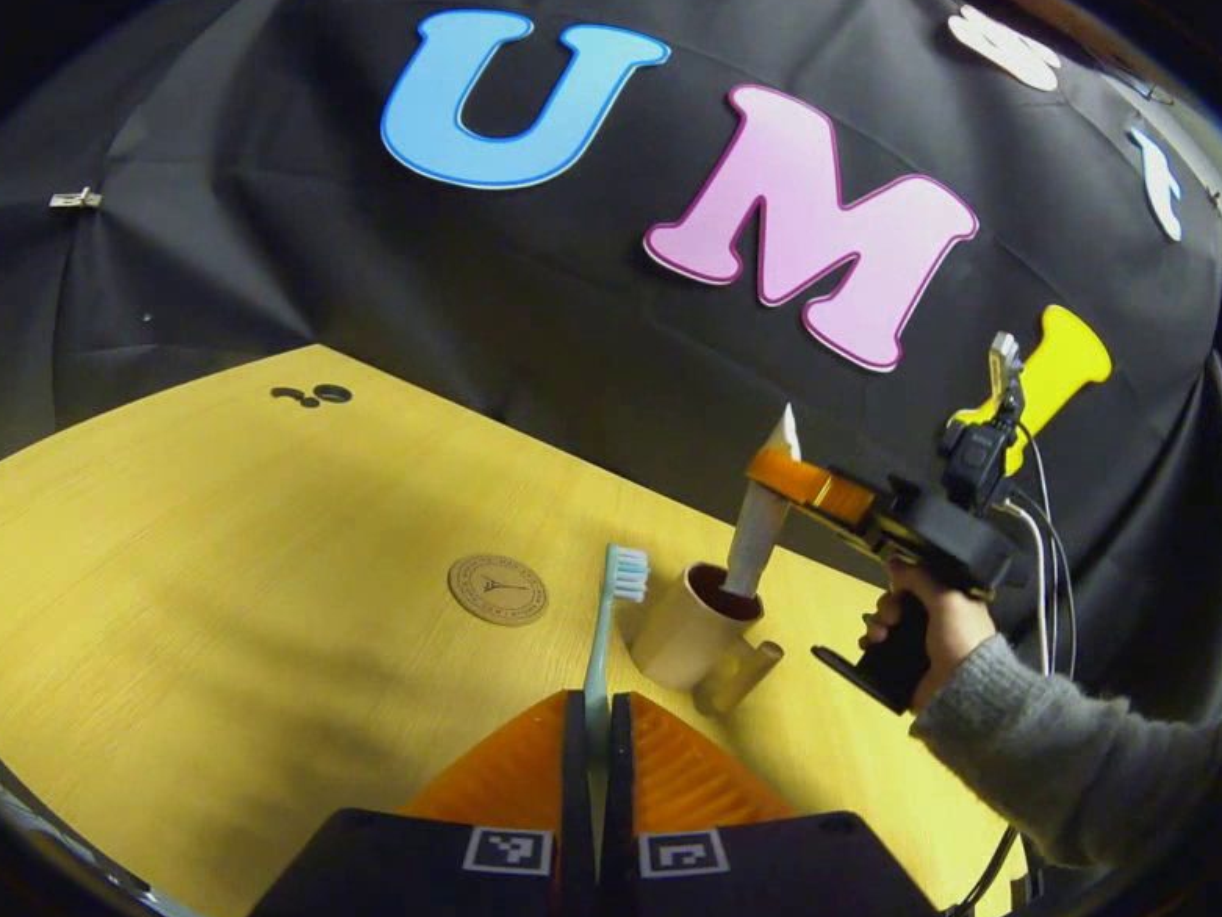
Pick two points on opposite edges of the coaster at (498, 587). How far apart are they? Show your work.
Real span ~ 9.0 cm
Opposite edges: (448, 575), (546, 603)
Span in pixels = sqrt((546 - 448)**2 + (603 - 575)**2) = 102 px
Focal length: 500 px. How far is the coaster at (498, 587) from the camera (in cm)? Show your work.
Distance = focal length * real span / span in pixels = 500 * 9.0 / 102 = 44.1 cm
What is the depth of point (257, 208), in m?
0.479
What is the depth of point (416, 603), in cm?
36.3
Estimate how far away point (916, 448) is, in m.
0.605
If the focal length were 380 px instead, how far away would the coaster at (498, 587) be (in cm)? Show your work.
Distance = focal length * real span / span in pixels = 380 * 9.0 / 102 = 33.5 cm
